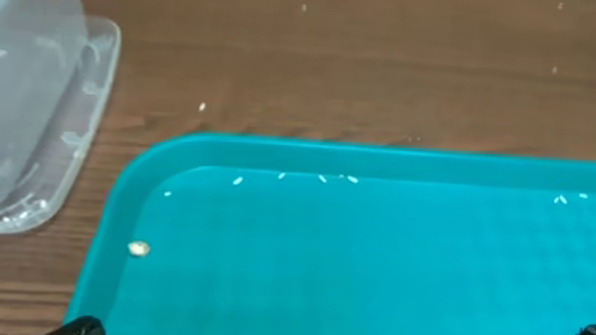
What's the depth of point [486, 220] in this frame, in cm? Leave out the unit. 28.4
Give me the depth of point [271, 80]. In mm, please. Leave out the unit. 367
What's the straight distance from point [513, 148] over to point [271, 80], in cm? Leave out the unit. 18.3
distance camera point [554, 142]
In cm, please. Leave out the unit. 34.1
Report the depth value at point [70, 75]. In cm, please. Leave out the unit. 34.0
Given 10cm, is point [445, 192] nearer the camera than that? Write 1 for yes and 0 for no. 0
